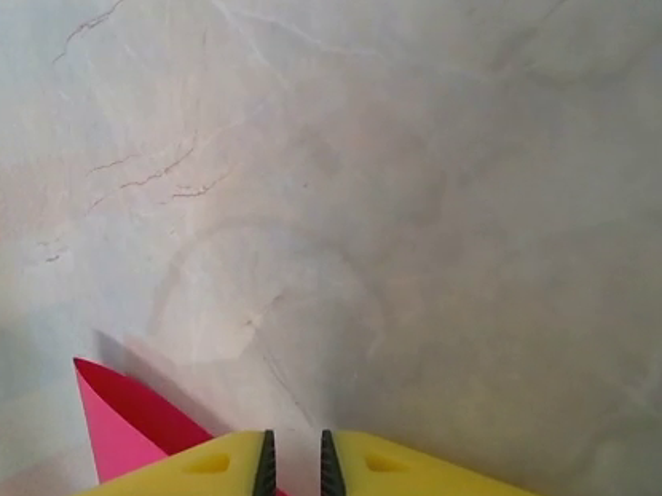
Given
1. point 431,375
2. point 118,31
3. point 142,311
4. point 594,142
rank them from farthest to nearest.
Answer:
point 142,311 > point 118,31 > point 431,375 > point 594,142

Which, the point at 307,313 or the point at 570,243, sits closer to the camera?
the point at 570,243

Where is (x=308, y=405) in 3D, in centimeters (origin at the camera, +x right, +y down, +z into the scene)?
(-0.4, 2.5, 10.1)

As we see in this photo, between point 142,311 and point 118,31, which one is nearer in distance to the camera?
point 118,31

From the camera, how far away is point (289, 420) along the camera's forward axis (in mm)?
106

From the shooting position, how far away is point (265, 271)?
9.9 cm

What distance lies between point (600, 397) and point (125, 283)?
99mm

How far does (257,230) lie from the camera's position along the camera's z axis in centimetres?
9.8

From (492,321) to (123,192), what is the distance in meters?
0.08

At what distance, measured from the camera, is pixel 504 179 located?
0.220 feet

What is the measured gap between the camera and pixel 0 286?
0.20 meters

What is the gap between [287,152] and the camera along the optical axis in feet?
0.29

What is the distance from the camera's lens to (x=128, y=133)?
0.12 m

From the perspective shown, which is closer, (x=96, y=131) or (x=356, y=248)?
(x=356, y=248)

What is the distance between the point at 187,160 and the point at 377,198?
0.04m

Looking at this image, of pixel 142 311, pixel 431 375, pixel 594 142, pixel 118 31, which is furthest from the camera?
pixel 142 311

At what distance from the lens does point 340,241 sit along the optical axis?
86 millimetres

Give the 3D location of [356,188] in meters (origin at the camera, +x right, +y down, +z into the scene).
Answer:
(0.003, -0.008, 0.082)

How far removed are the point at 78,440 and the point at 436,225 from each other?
0.15 metres

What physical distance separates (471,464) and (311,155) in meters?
0.04

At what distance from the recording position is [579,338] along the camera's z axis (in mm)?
67

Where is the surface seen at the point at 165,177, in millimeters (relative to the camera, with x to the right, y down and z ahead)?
(-30, -13, 112)

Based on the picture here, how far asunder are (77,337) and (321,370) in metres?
0.09
